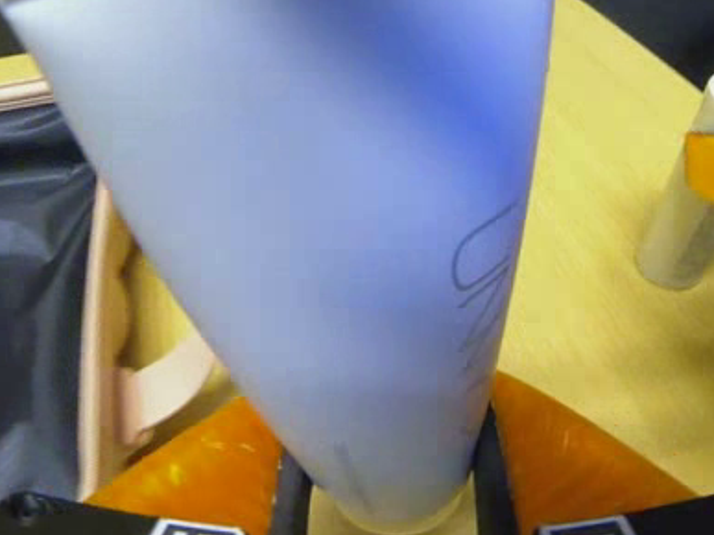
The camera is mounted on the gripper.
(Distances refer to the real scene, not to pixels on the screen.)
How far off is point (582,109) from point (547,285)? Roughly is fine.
Approx. 0.17 m.

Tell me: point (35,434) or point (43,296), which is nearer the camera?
Point (35,434).

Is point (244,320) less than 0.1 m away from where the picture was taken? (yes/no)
Yes.

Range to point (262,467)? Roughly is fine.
Approx. 0.11 m.

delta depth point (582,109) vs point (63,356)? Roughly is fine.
Approx. 0.12 m.

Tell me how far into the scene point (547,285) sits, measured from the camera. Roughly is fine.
Approx. 0.29 m.

